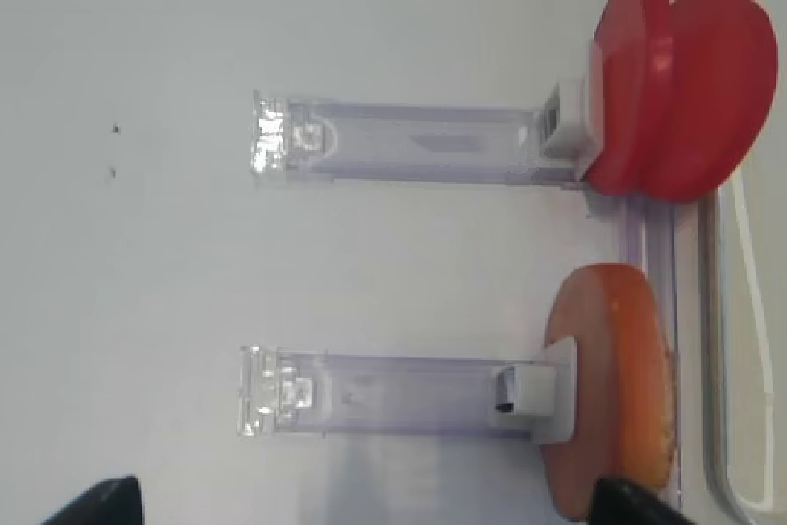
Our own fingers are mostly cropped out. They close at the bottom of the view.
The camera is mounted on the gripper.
**how far left or right do the fingers have to go to be in line with the tomato slices located at (680,92)
Give it in cm.**
About 11.5 cm right.

**Along the tool's pointing axis, how far past the tip is the tomato slices located at (680,92) in cm?**
17.9 cm or so.

**In this camera frame, is the tomato slices located at (680,92) above or below where the gripper is pointing, i.e. should it move up or down?**
Direction: up.

